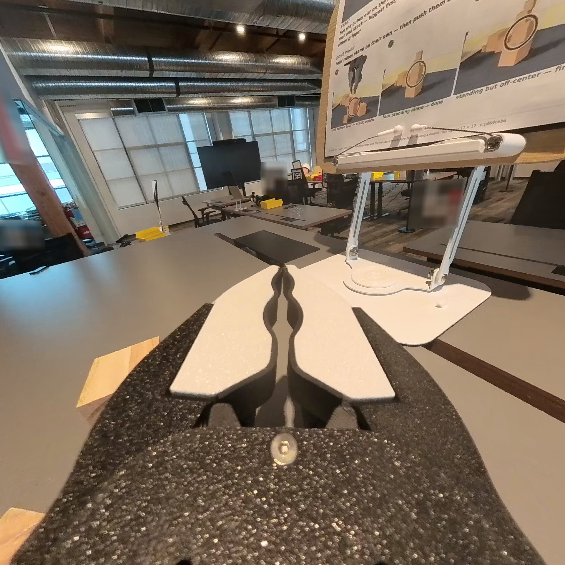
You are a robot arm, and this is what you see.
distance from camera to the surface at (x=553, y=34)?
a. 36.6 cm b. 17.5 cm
b.
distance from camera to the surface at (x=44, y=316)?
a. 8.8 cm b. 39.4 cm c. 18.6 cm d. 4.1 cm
b.
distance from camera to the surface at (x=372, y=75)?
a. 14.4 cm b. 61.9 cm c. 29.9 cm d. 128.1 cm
c.
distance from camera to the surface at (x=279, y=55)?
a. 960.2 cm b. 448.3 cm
b.
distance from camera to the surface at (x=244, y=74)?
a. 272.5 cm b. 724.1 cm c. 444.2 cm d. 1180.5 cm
c.
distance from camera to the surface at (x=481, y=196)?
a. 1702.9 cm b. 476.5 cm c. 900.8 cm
b.
